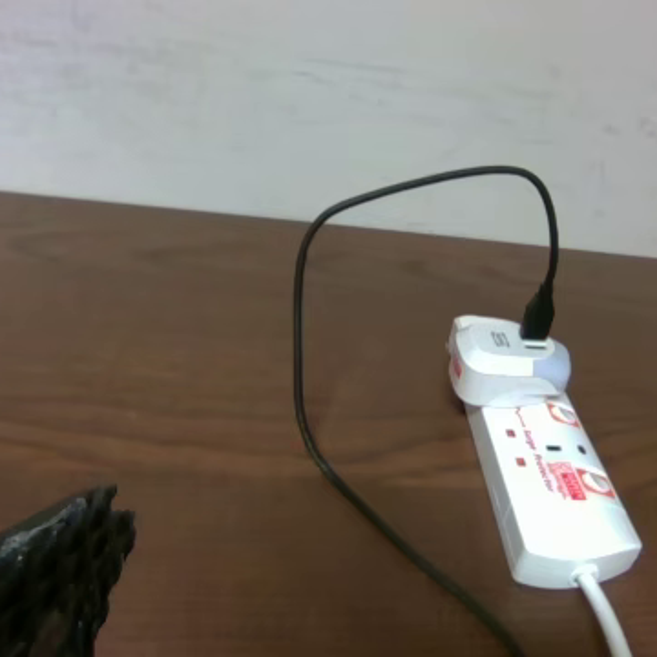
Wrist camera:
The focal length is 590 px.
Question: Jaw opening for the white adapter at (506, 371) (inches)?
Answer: I'd estimate 2.9 in.

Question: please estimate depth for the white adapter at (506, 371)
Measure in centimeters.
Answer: Approximately 35.4 cm.

